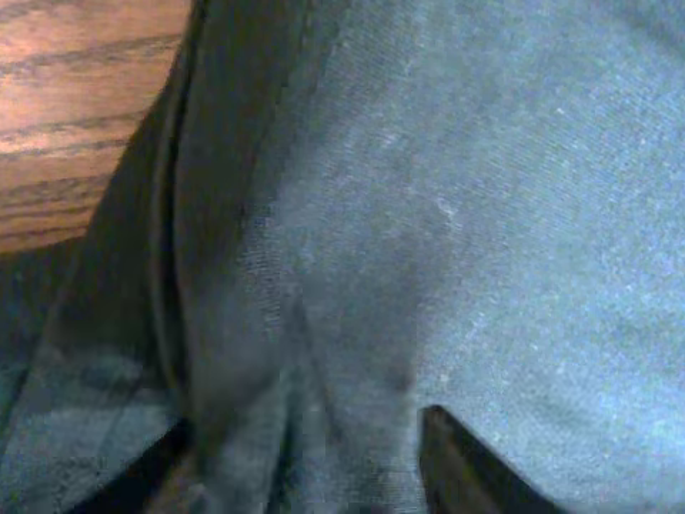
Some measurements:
<question>Could you estimate how far the spot at pixel 503,102 is from the camera (cm)?</question>
<answer>9.9 centimetres</answer>
<question>Could you estimate how far the spot at pixel 624,349 is from the camera (cm)?</question>
<answer>12.8 centimetres</answer>
<question>Could you estimate how far the spot at pixel 39,199 is from the camera (cm)?</question>
<answer>9.3 centimetres</answer>
<question>Could you estimate how far the spot at pixel 684,424 is from the camera (cm)?</question>
<answer>14.1 centimetres</answer>
<question>Could you estimate how far the spot at pixel 552,313 is from the camera (cm)?</question>
<answer>11.8 centimetres</answer>
<question>Could you estimate how far the spot at pixel 153,423 is from the camera (cm)?</question>
<answer>10.2 centimetres</answer>
<question>The spot at pixel 684,424 and the spot at pixel 153,423: distance (cm)?</question>
<answer>15.1 centimetres</answer>
<question>How much distance separates the camera from the spot at pixel 558,406 (cm)?</question>
<answer>12.7 centimetres</answer>
